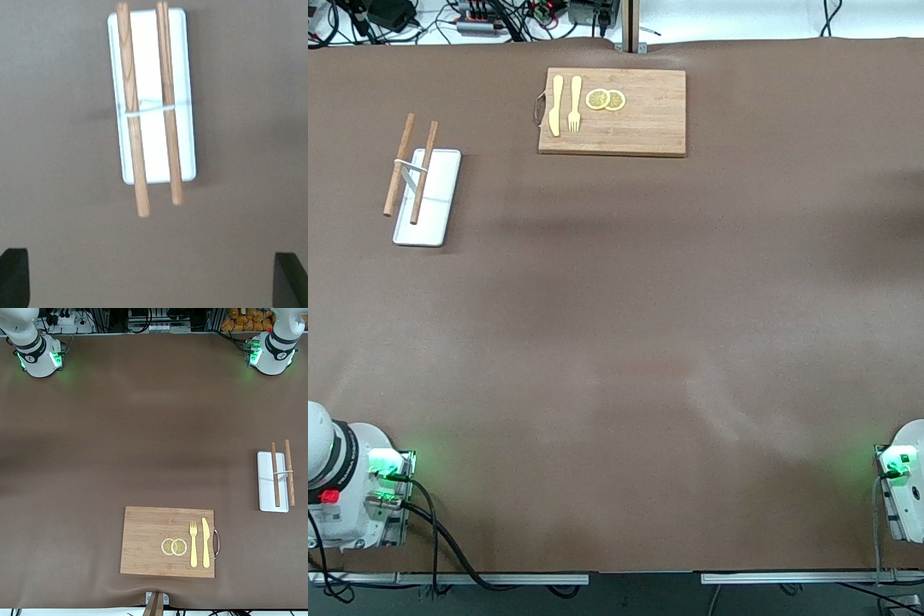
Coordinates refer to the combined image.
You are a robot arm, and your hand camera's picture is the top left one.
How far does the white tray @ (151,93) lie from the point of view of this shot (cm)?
57.0cm.
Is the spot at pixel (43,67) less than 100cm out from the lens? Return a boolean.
True
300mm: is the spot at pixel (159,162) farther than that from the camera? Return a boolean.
True
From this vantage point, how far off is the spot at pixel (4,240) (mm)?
650mm.
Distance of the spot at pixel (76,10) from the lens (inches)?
22.0in.
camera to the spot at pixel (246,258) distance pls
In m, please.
0.637m.
